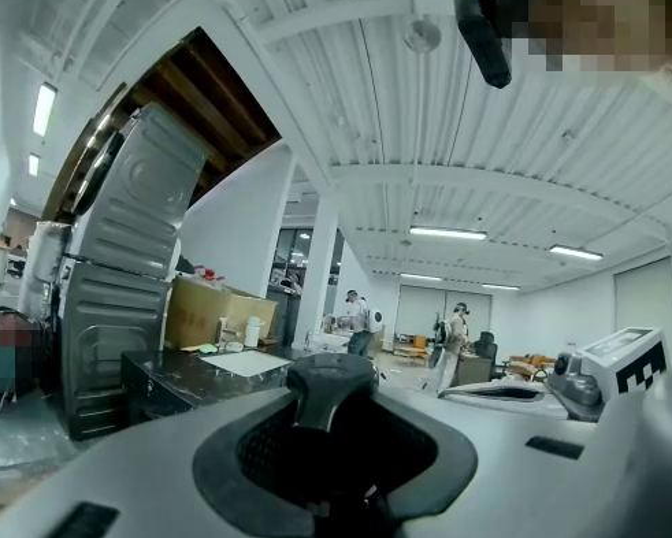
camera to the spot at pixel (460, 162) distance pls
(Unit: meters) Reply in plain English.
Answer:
It's 2.06m away.
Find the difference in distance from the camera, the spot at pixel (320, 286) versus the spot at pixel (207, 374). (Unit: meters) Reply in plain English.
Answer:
The gap is 1.95m.
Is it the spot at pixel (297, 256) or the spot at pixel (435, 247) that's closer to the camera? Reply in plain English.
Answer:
Looks like the spot at pixel (435, 247).
